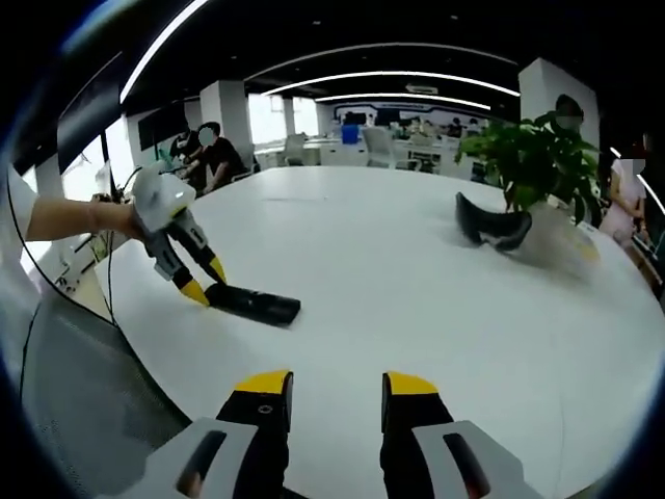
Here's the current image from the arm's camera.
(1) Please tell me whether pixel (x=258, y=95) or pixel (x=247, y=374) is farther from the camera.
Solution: Pixel (x=258, y=95)
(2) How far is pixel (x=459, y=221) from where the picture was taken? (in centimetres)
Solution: 37.5 cm
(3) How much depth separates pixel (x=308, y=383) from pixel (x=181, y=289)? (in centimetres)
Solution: 5.5 cm
